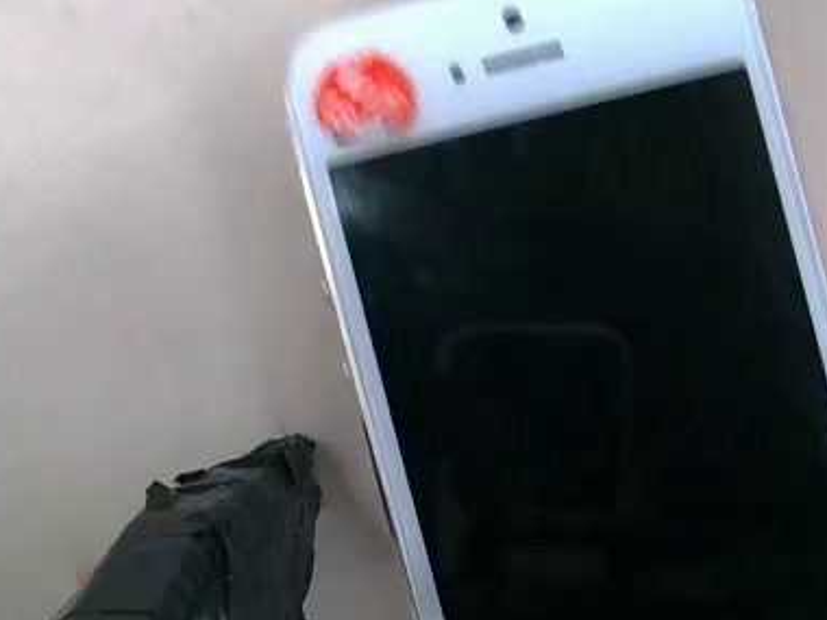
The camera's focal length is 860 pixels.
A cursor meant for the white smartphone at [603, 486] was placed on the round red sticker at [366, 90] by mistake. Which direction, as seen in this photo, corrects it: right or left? right
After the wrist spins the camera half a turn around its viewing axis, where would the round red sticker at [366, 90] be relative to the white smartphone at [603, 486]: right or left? right
